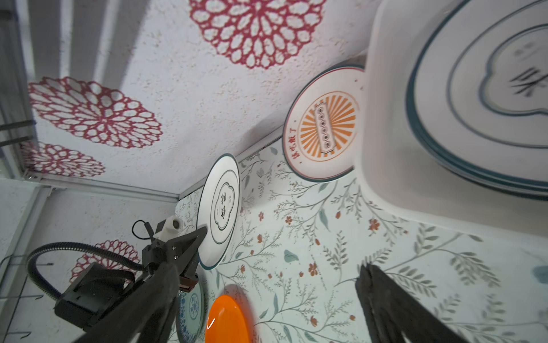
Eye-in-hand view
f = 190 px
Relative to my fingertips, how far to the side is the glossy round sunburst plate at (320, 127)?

0.086m right

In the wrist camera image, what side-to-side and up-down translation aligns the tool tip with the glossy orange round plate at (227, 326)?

0.086m left, 0.344m down

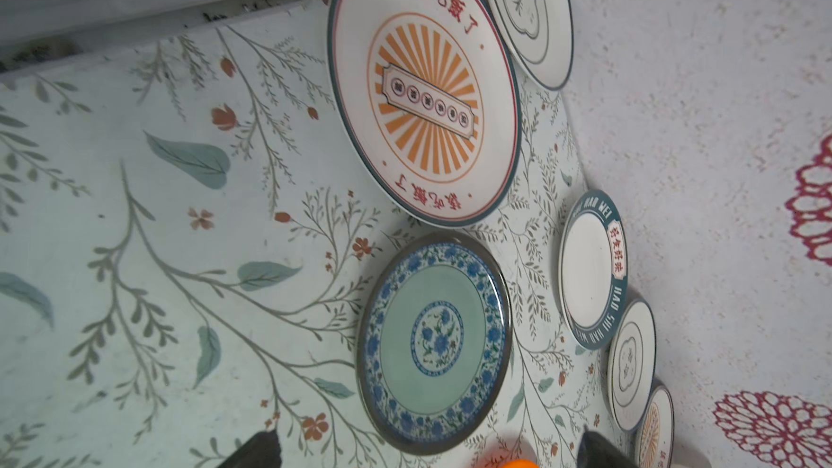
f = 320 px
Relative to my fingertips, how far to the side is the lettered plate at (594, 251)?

0.221m right

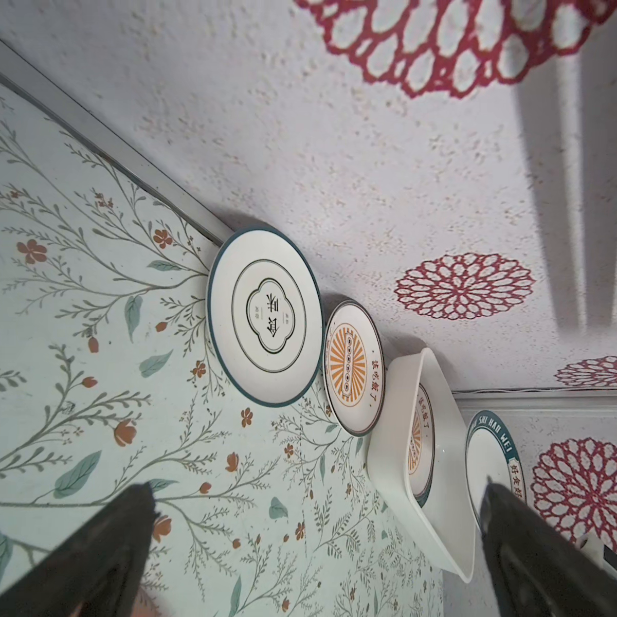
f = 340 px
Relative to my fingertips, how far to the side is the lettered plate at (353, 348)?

0.062m right

